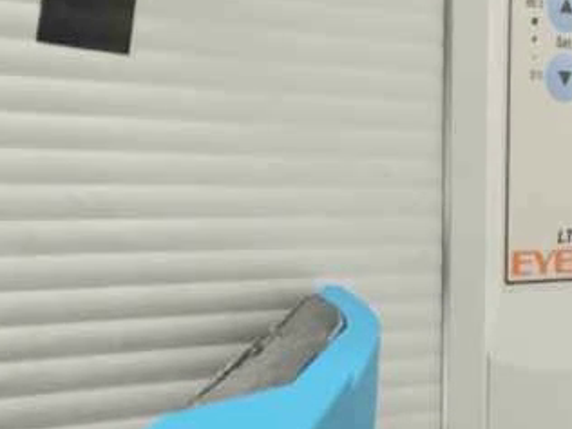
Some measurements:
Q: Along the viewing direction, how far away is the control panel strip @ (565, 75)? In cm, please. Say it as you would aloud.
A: Twenty-seven centimetres.
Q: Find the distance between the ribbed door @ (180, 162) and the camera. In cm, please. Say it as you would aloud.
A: Twenty-two centimetres.
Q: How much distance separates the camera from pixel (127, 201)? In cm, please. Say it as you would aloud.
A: Twenty-two centimetres.
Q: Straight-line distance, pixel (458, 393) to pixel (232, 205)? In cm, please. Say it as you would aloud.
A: Ten centimetres.
